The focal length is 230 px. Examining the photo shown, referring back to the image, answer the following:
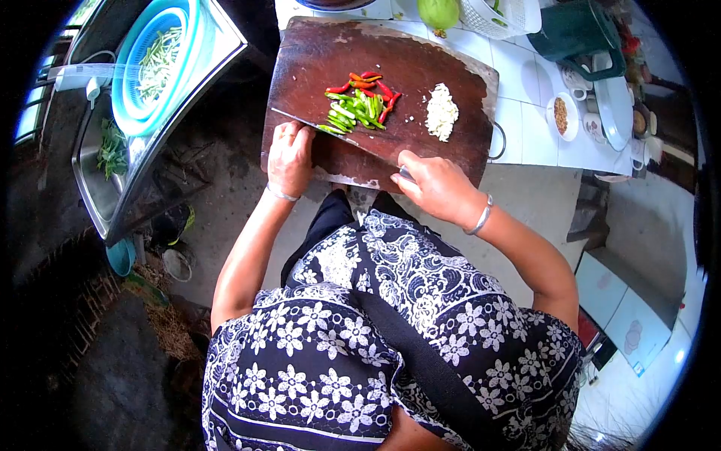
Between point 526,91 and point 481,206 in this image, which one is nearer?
point 481,206

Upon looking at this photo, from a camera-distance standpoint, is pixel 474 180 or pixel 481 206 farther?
pixel 474 180

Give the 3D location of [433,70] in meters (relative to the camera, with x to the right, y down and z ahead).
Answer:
(0.132, -0.269, 0.327)

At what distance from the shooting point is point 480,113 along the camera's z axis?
357 mm

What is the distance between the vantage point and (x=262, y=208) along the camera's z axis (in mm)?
329

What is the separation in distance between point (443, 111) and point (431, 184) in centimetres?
17.6

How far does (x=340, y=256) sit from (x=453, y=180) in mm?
176

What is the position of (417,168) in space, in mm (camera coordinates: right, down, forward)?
(72, -67, 271)

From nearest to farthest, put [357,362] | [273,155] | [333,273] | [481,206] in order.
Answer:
1. [357,362]
2. [481,206]
3. [333,273]
4. [273,155]

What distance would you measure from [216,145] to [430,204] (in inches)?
48.30

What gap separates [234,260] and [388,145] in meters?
0.308

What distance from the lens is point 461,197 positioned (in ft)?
0.811

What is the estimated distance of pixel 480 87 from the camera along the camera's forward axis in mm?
339

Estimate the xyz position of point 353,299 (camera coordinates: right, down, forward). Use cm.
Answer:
(-0.4, 6.6, 19.4)

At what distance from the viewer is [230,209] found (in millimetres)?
1218

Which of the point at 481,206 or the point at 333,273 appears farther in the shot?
the point at 333,273

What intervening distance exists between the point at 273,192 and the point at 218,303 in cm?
19.1

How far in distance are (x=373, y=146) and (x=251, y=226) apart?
236 millimetres

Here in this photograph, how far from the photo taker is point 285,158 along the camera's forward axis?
1.013 feet

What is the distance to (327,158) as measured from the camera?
38.0 centimetres

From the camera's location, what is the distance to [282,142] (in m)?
0.307

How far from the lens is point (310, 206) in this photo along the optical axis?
128.8cm

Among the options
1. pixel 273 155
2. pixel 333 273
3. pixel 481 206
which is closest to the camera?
pixel 481 206
